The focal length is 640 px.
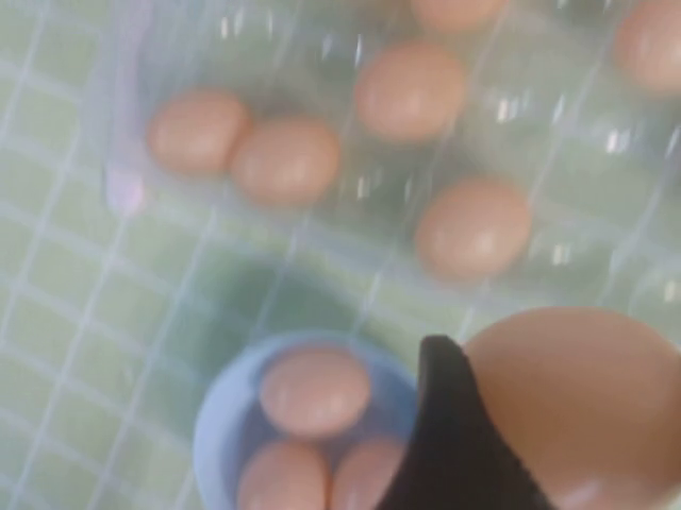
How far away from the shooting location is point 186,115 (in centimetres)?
31.6

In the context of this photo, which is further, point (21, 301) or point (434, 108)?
point (21, 301)

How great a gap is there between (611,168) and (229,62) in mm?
196

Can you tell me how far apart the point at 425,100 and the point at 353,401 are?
137 millimetres

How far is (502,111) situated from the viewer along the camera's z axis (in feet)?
0.987

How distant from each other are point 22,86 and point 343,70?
0.637 feet

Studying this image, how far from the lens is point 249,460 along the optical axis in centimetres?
32.8

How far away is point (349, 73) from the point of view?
1.052ft

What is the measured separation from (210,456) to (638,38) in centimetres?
26.9

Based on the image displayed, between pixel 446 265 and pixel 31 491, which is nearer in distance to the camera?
pixel 446 265

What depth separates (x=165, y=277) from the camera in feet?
1.167

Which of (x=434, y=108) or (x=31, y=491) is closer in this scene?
(x=434, y=108)

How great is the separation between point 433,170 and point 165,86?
15.3 cm

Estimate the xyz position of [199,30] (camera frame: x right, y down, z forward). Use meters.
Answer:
(-0.070, -0.123, 0.344)

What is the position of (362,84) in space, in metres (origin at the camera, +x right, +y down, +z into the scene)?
(0.013, -0.079, 0.285)

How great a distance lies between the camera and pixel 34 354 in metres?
0.383

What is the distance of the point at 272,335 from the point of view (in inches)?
13.37

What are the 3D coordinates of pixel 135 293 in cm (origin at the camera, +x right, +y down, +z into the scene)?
(-11.0, 1.8, 36.2)

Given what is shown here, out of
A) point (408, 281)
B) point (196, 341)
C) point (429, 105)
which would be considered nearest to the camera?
point (429, 105)

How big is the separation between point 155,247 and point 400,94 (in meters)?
0.164

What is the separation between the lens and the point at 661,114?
0.281m

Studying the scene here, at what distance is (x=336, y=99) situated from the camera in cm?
32.3

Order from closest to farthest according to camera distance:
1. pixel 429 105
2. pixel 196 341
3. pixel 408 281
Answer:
pixel 429 105 → pixel 408 281 → pixel 196 341
